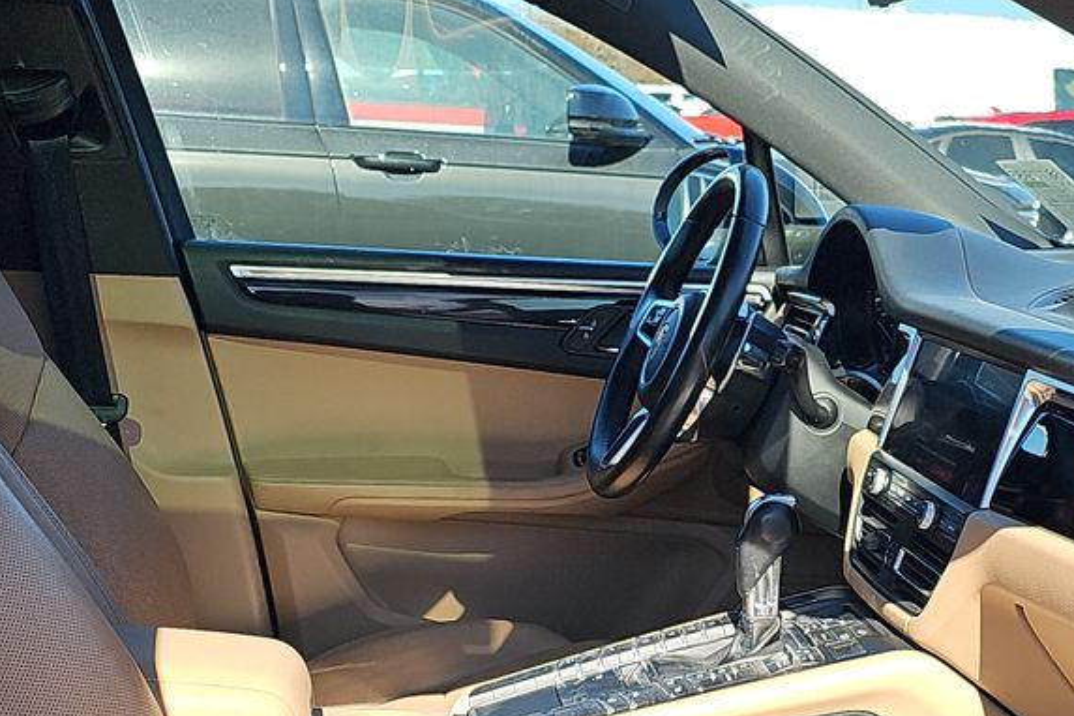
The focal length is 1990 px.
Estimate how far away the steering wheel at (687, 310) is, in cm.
202.8
